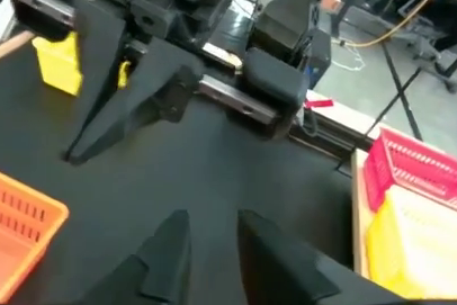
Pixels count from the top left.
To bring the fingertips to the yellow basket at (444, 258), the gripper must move 20.6 cm to the right, 12.4 cm down and 16.8 cm forward.
